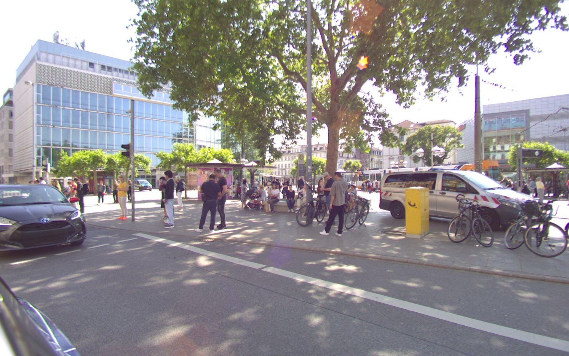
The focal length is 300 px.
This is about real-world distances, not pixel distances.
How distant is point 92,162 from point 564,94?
7062 cm

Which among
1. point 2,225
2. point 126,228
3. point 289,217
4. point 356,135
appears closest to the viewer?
point 2,225

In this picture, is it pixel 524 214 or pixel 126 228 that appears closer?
pixel 524 214

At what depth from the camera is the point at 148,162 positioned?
42102 mm

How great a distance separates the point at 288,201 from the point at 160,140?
70.8 meters

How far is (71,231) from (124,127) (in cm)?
7271

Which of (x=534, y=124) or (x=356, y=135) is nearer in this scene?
(x=356, y=135)

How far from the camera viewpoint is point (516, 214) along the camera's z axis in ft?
27.2

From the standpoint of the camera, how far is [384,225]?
9.75 m

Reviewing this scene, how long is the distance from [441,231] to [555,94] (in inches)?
2705

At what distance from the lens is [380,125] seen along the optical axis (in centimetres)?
1411

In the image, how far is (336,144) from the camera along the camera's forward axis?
16.0 meters

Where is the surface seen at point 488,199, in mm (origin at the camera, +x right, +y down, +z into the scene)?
(7624, 809, 10795)

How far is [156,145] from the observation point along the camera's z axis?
7556cm

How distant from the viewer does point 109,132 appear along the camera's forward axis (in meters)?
68.6

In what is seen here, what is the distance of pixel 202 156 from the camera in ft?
84.2

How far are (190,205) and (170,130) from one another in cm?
6518

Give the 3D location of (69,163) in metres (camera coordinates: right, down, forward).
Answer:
(-26.55, -1.59, 37.29)

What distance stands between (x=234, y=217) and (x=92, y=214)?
7.26m

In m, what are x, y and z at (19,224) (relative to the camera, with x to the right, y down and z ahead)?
(-5.69, 1.00, 6.46)

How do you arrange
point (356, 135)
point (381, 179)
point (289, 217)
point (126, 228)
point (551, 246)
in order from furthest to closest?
point (381, 179), point (356, 135), point (289, 217), point (126, 228), point (551, 246)

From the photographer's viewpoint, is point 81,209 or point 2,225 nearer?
point 2,225

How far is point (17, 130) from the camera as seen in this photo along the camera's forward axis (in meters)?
72.7
